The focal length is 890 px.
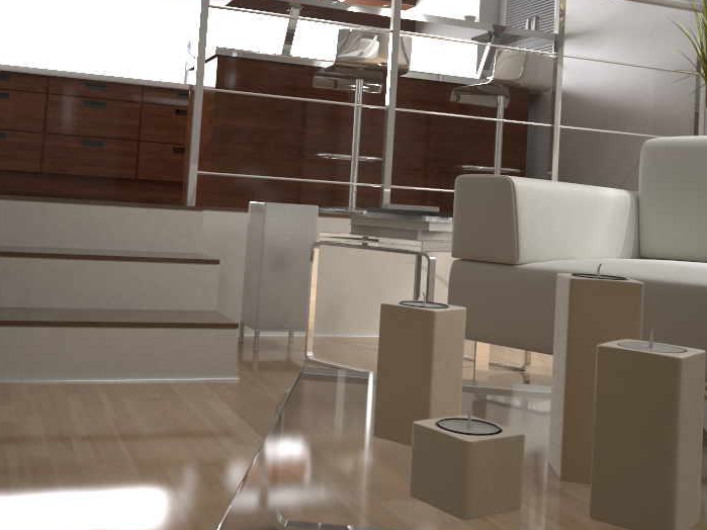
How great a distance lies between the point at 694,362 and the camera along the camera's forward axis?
72 centimetres

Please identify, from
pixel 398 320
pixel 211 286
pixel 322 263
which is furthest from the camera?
pixel 322 263

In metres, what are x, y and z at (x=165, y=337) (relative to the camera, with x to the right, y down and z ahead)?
(-0.49, 0.19, 2.34)

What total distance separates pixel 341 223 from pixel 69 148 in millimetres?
3081

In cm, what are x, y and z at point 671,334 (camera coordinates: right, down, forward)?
(62, 13, 180)

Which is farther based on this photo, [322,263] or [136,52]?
[136,52]

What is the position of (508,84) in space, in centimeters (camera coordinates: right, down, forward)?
(77, -89, 435)

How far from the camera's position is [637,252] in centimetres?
248

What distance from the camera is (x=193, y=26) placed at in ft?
21.6

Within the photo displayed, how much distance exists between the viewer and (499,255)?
6.78 feet

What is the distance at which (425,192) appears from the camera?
191 inches

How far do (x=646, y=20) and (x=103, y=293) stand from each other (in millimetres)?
3064

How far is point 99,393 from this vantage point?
2.14 metres

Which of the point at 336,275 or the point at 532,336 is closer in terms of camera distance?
the point at 532,336

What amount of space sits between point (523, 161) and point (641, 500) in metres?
4.51

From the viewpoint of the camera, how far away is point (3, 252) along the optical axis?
2.39 metres

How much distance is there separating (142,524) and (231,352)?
1075 millimetres

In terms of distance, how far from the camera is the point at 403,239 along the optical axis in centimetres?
252

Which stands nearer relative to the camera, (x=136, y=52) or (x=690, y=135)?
(x=690, y=135)

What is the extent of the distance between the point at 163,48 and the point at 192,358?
4.65m

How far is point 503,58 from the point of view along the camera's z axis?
4278mm

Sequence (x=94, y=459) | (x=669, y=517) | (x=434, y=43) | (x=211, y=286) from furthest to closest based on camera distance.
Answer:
(x=434, y=43) > (x=211, y=286) > (x=94, y=459) > (x=669, y=517)

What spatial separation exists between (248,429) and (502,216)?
74 cm
